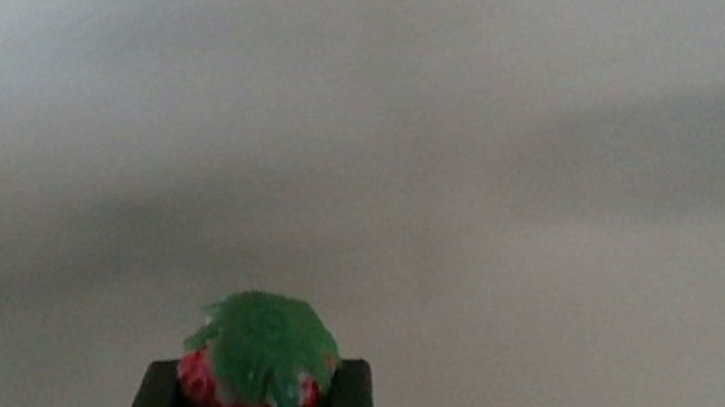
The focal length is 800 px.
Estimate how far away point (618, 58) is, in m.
0.242
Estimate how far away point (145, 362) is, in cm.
30.9
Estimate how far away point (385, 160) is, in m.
0.267
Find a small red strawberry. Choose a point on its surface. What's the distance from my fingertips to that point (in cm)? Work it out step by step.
Where the fingertips would meet: at (257, 401), depth ≈ 16.4 cm
Small red strawberry: at (257, 366), depth ≈ 14.2 cm
Forward = object depth - fingertip depth = 14.2 - 16.4 = -2.2 cm
Right of the fingertips ≈ 0.1 cm
Down from the fingertips ≈ -1.4 cm
Total distance = sqrt(forward^2 + right^2 + down^2) = sqrt((-2.2)^2 + 0.1^2 + (-1.4)^2) = 2.6 cm
